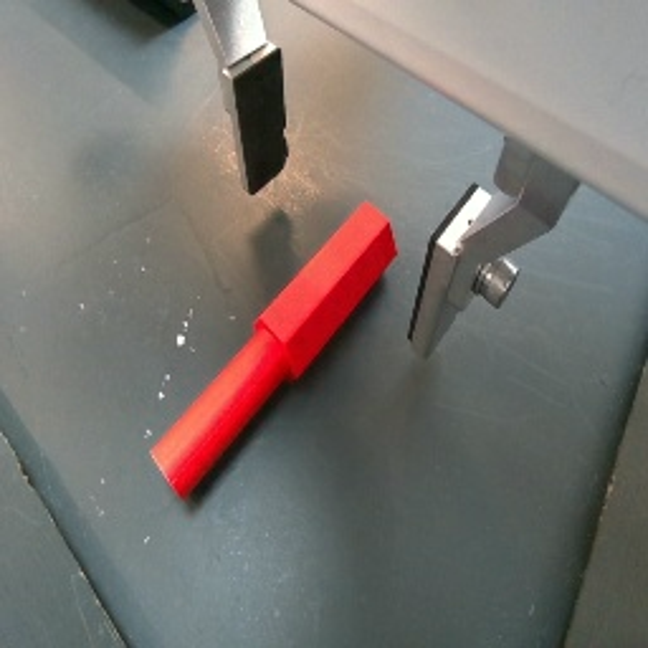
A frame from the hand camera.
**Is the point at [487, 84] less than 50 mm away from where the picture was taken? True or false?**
False

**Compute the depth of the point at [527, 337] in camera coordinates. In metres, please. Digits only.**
0.148

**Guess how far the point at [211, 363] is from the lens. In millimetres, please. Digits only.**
145

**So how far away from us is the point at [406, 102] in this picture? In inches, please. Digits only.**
8.2

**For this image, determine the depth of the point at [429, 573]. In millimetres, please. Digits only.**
116

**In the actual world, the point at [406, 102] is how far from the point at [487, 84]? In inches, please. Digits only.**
6.1

